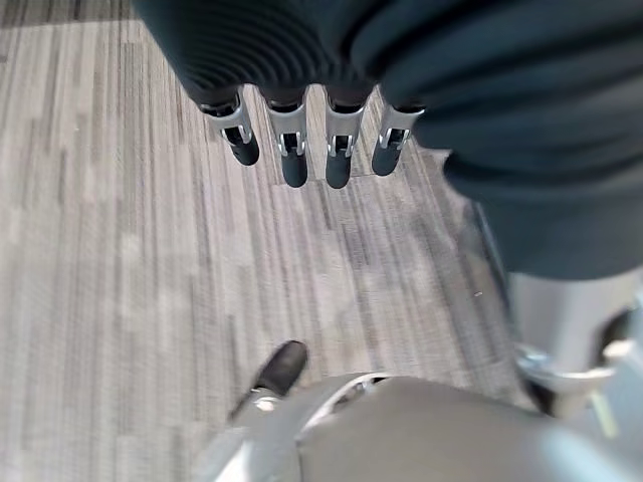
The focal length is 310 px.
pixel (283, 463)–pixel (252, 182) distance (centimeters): 59.4
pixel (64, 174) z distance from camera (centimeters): 63.0
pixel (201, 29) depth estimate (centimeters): 6.7
